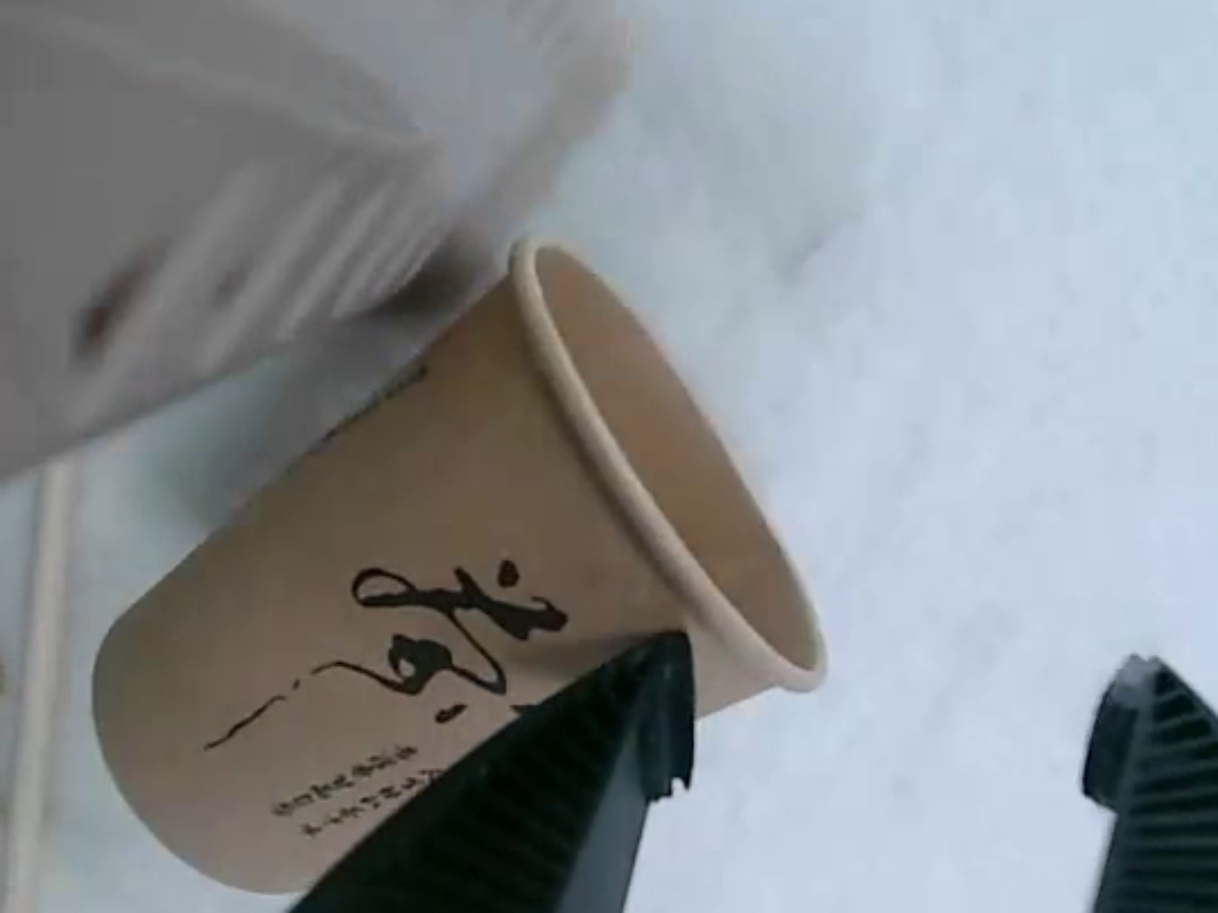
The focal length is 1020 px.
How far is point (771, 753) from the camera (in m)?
0.208
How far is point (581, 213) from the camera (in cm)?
17.4
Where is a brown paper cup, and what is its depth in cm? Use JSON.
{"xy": [538, 507], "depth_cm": 11.6}
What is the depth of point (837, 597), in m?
0.200
